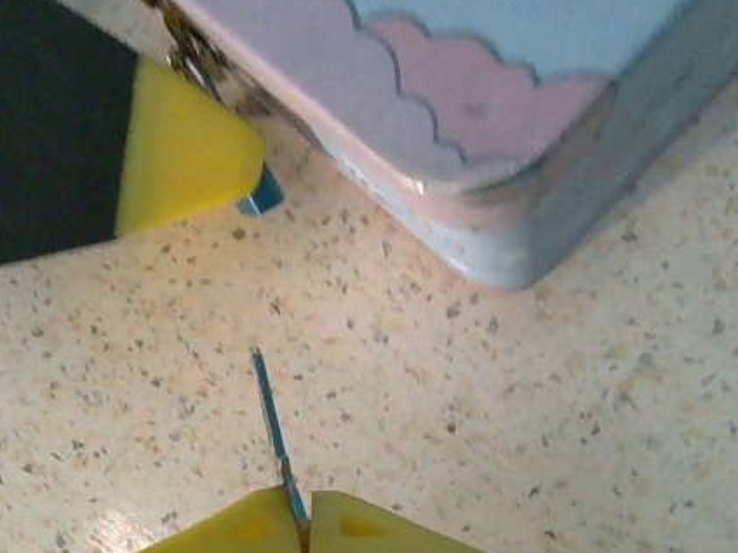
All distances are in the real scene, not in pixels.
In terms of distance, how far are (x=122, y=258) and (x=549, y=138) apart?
0.459ft

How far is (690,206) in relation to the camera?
159 mm

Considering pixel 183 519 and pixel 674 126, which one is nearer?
pixel 674 126

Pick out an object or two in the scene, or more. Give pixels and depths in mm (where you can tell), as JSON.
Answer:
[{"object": "padlock", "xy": [194, 58], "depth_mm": 169}, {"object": "speckled table", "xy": [643, 444], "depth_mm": 150}, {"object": "key", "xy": [275, 426]}, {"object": "tin", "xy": [573, 9], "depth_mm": 99}]

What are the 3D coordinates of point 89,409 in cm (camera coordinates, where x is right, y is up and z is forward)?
(-7.9, -3.8, 18.6)

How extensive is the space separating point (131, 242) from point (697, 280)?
14.7cm

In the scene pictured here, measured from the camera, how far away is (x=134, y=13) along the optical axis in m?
0.217

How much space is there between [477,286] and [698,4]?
0.082 meters

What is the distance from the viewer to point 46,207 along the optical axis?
4.73 inches

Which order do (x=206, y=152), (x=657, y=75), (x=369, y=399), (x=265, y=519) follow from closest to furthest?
(x=265, y=519), (x=657, y=75), (x=206, y=152), (x=369, y=399)

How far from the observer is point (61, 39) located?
4.52 inches

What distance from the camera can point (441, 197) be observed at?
0.100 m

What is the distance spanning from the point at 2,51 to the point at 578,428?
0.449 feet

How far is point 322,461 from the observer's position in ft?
0.544

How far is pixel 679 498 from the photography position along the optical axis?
0.478 ft

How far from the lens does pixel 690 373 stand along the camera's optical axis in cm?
15.1

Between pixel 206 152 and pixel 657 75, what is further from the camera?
pixel 206 152

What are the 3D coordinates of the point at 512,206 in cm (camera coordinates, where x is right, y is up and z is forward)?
(2.1, 1.1, 10.5)
